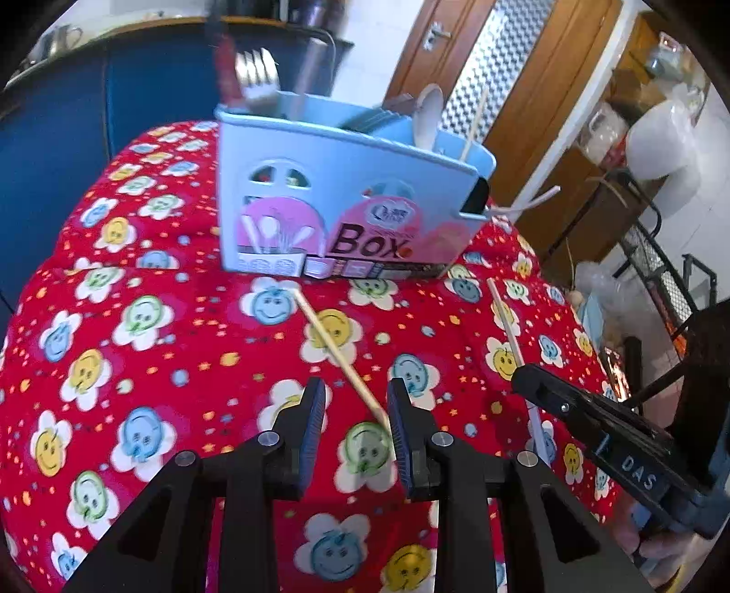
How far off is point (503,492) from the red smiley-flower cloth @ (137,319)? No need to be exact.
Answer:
0.20 m
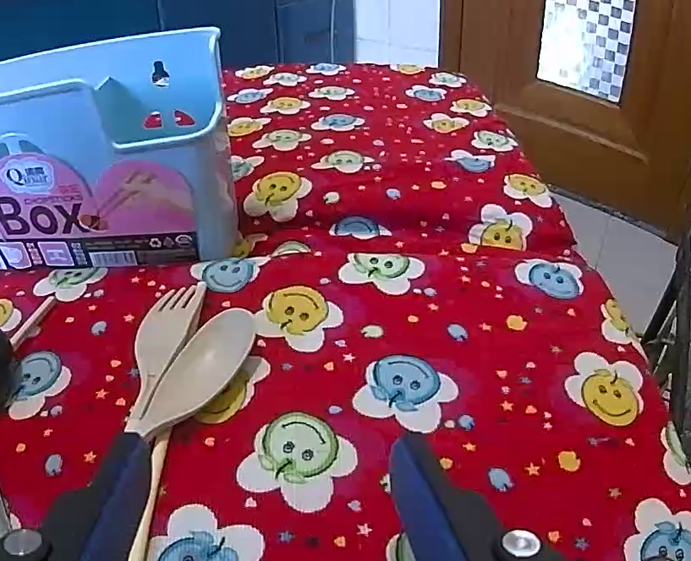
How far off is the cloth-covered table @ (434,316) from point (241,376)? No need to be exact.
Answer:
0.09 m
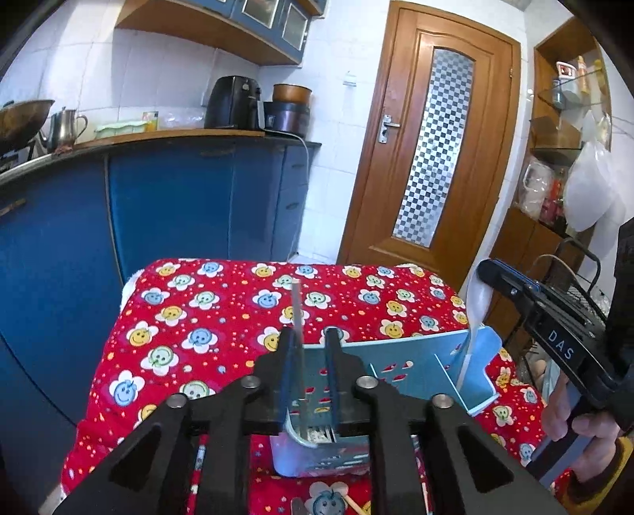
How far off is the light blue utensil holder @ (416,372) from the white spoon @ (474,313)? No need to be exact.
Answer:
0.07 m
